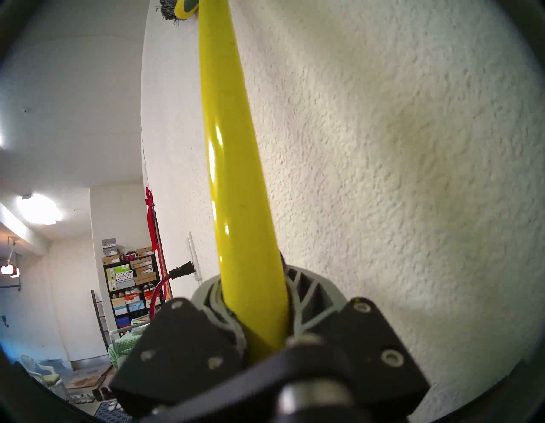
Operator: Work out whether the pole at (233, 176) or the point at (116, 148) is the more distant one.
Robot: point at (116, 148)
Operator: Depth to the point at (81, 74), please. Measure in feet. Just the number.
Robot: 4.9
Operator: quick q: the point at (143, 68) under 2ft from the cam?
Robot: No.
